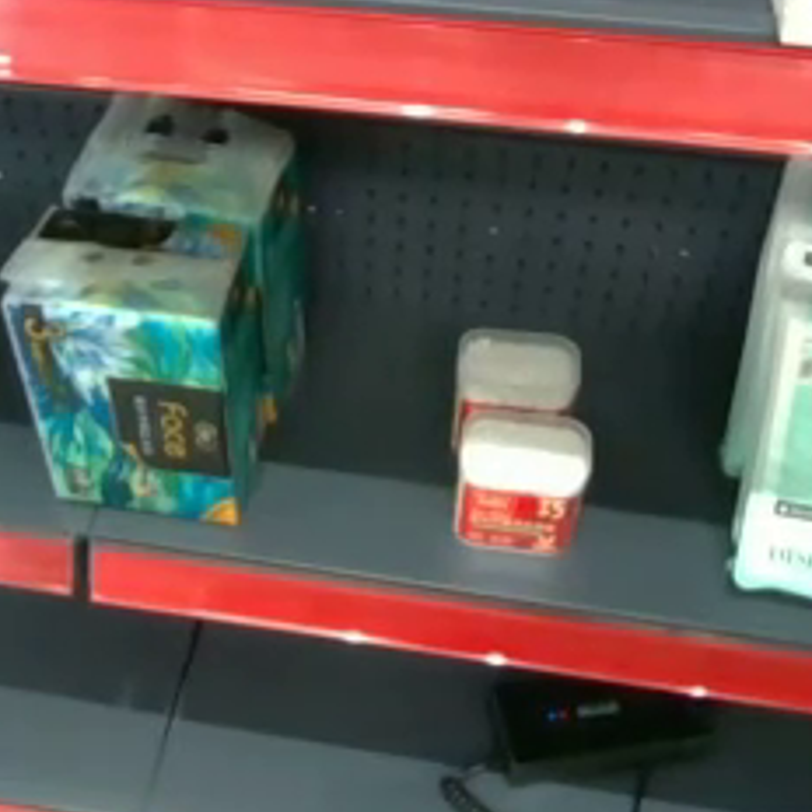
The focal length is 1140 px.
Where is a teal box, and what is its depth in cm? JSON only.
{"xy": [131, 320], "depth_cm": 63.4}
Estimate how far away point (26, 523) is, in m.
0.747
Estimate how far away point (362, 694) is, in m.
1.028
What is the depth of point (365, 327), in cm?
87.9
